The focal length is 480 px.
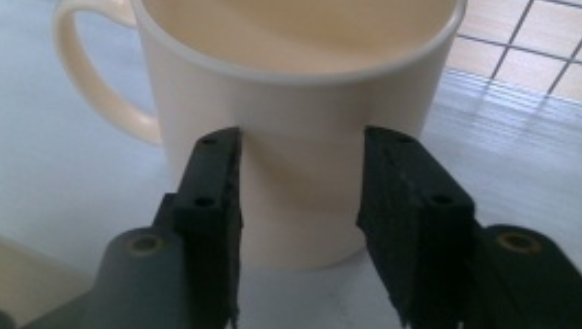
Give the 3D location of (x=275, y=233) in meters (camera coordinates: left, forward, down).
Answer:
(0.005, 0.137, 0.020)

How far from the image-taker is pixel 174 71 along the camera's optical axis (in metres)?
0.091

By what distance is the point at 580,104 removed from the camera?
0.224 metres

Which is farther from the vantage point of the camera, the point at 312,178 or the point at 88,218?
the point at 88,218

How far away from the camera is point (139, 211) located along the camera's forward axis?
177 millimetres

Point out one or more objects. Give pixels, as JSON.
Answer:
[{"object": "cup", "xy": [295, 62]}]

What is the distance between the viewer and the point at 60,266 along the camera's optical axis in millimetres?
171

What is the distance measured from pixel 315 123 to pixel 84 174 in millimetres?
130

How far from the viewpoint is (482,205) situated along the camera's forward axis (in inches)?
7.34

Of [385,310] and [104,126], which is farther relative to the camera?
[104,126]

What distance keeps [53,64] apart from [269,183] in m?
0.171

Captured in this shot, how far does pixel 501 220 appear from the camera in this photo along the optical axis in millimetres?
183

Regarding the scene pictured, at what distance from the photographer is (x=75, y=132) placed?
200 mm

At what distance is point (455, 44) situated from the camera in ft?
0.850

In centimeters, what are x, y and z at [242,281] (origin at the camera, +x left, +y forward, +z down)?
(1.7, 16.3, 4.0)

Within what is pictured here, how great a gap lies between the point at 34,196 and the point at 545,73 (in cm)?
24.6

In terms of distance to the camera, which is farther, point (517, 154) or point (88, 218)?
point (517, 154)

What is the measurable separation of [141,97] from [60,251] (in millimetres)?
80
